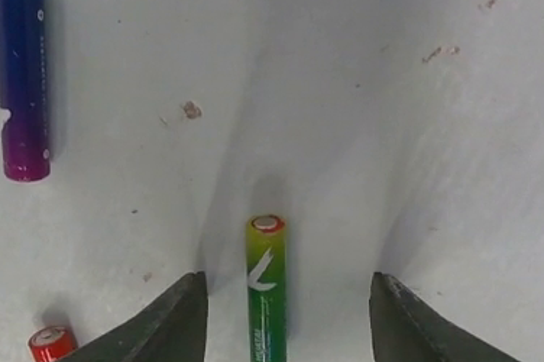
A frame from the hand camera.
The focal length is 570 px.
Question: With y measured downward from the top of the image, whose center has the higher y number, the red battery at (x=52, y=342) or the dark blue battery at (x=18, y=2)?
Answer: the red battery

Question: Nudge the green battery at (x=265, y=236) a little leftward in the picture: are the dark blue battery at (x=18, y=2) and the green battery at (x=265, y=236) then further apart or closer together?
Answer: closer together

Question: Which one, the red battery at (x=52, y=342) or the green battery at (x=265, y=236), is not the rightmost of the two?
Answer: the red battery

